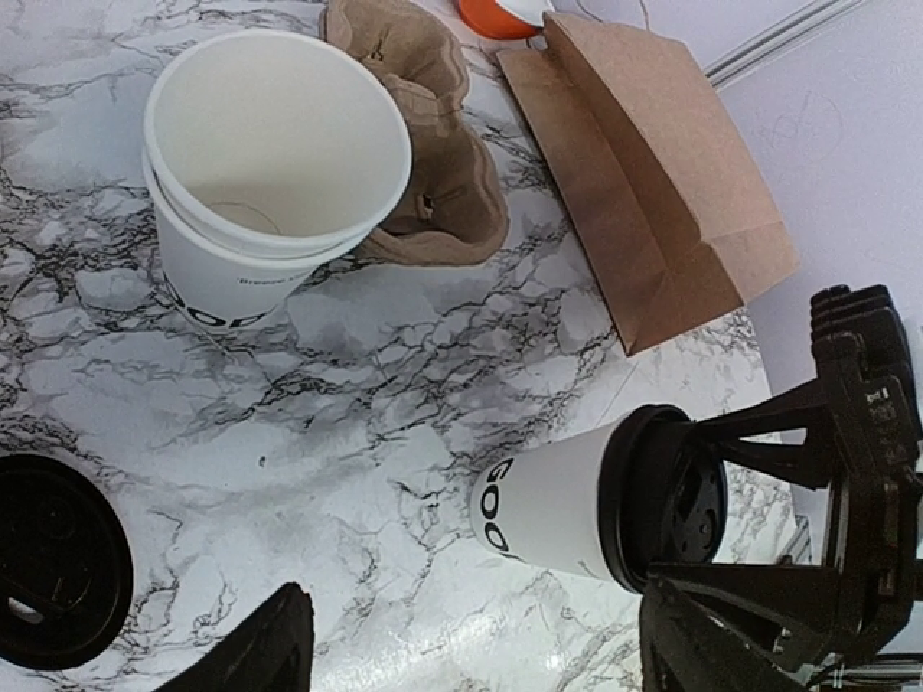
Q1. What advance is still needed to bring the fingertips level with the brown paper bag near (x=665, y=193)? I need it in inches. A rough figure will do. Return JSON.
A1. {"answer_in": 12}

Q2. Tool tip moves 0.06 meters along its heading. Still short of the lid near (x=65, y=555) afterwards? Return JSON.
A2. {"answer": false}

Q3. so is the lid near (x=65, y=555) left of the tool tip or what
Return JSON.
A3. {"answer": true}

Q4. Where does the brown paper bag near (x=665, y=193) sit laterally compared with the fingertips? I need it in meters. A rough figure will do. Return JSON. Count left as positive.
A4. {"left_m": -0.15}

